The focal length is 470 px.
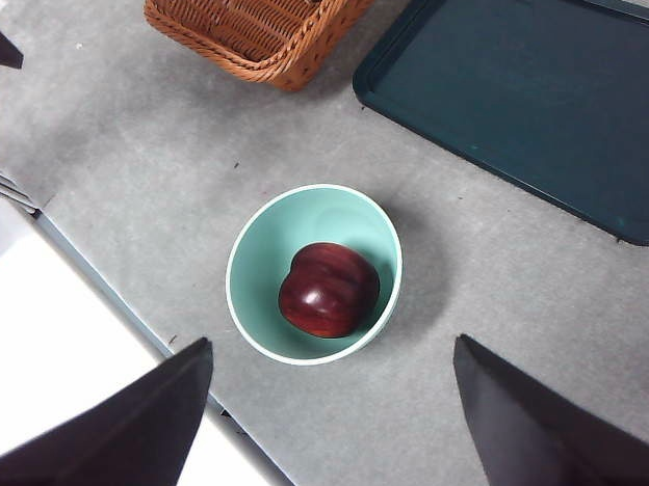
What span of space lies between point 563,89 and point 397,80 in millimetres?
126

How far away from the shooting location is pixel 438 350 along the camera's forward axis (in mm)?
310

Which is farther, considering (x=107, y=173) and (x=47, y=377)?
(x=107, y=173)

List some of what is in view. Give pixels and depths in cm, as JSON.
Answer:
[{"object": "dark tray", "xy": [533, 85], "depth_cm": 34.8}, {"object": "bowl", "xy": [253, 257], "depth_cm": 33.0}]

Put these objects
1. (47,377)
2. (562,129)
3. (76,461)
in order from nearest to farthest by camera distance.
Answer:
1. (76,461)
2. (562,129)
3. (47,377)

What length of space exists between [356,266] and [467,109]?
0.16 metres

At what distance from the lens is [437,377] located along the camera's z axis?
12.01 inches

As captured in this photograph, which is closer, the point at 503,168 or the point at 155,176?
the point at 503,168

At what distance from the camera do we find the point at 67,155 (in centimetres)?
49.6

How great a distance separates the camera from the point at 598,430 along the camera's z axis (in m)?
0.08

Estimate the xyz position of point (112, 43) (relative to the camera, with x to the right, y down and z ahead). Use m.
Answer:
(-0.239, -0.227, 0.536)

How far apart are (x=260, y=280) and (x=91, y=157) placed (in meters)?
0.27

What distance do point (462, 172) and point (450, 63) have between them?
0.10 m

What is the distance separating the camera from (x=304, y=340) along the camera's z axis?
0.32 meters

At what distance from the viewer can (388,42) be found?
1.326 feet

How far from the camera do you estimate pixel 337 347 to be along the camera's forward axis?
0.31 metres

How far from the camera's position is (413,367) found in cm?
31.2

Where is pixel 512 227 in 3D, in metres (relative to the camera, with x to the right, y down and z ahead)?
(0.129, -0.010, 0.321)
